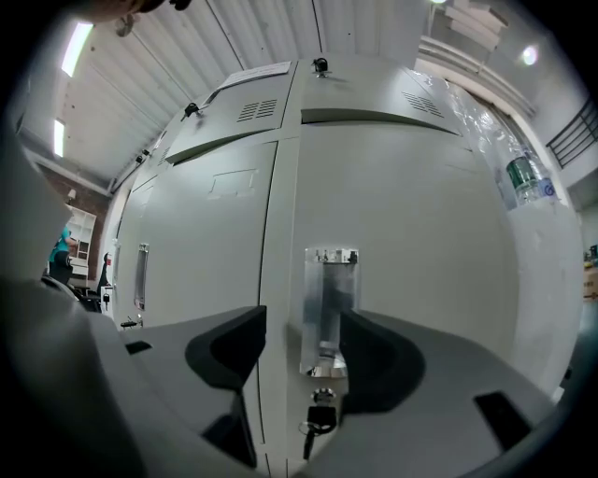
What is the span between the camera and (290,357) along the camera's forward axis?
103 mm

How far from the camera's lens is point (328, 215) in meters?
0.126

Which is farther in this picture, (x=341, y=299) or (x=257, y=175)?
(x=257, y=175)

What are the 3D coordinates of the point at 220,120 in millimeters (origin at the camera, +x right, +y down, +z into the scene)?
(-159, -232, 205)

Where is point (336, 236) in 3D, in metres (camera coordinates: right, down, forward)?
(0.031, -0.002, 0.119)

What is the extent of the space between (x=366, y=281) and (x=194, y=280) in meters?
0.178

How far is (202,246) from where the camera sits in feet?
0.474

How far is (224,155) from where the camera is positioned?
0.588 ft

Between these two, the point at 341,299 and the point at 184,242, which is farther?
the point at 184,242

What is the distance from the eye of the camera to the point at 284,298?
116 millimetres

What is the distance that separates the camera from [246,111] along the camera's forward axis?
0.201 metres

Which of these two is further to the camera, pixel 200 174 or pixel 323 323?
pixel 200 174

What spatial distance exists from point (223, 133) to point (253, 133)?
0.063 meters

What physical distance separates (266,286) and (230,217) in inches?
3.37

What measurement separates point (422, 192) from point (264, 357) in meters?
0.222

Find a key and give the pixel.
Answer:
(317, 423)

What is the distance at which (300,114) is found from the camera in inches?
6.98

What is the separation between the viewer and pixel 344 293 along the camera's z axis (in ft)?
0.348

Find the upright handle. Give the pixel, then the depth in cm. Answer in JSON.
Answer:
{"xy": [326, 313], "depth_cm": 10.5}
